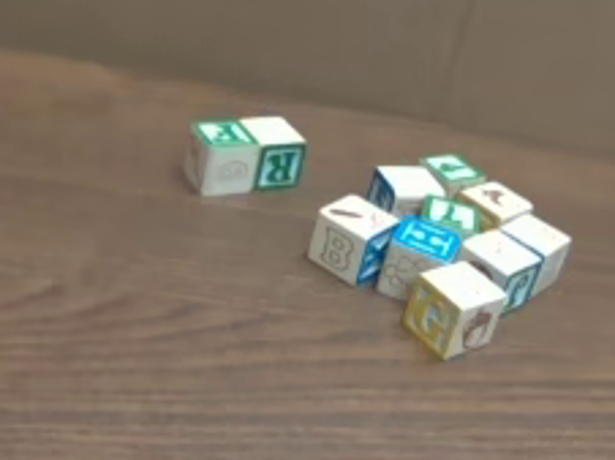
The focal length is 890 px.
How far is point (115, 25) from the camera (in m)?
0.612
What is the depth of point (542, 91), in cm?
63.6
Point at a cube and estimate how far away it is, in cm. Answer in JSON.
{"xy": [455, 306], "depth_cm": 39.2}
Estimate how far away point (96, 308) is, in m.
0.383
